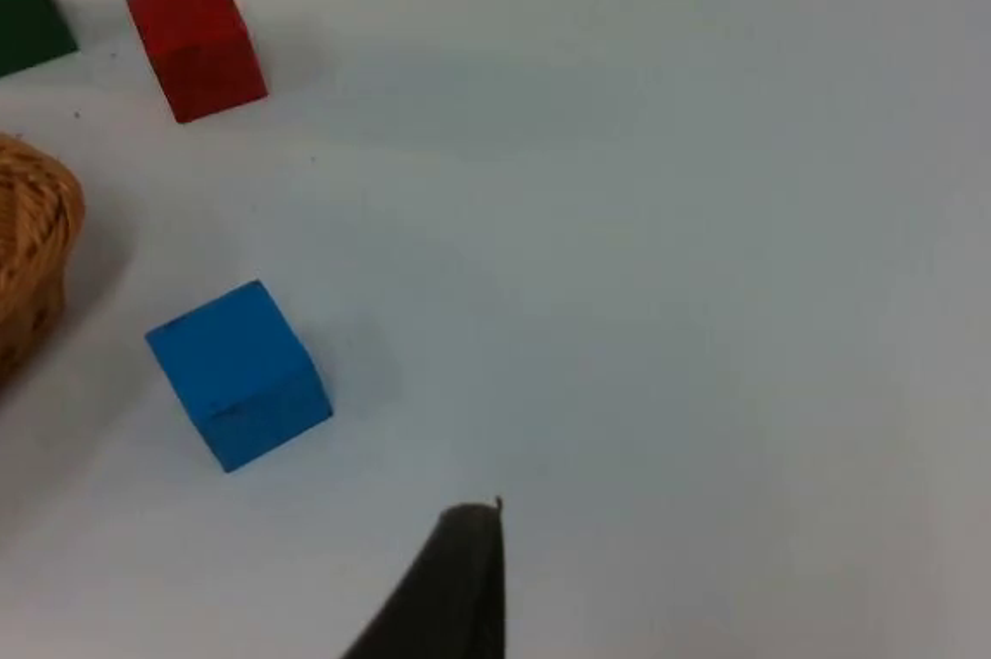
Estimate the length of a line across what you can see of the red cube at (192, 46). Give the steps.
Real size ≈ 4.7 cm
Edges: (150, 61), (245, 29)
Size in pixels = √((245 − 150)² + (61 − 29)²) = 100 px
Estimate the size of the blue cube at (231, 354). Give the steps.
Real size ≈ 6.4 cm
Edges: (204, 305), (280, 442)
Size in pixels = √((280 − 204)² + (442 − 305)²) = 157 px
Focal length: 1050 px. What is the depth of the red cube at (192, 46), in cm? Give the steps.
Depth = focal length × real size / size in pixels = 1050 × 4.7 / 100 = 49.4 cm
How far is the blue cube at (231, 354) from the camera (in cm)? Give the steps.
Depth = focal length × real size / size in pixels = 1050 × 6.4 / 157 = 42.8 cm
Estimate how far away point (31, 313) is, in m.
0.443
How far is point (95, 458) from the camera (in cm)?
44.0
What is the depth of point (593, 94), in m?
0.558
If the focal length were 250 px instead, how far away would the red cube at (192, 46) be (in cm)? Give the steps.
Depth = focal length × real size / size in pixels = 250 × 4.7 / 100 = 11.8 cm
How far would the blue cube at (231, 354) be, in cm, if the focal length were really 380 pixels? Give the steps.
Depth = focal length × real size / size in pixels = 380 × 6.4 / 157 = 15.5 cm
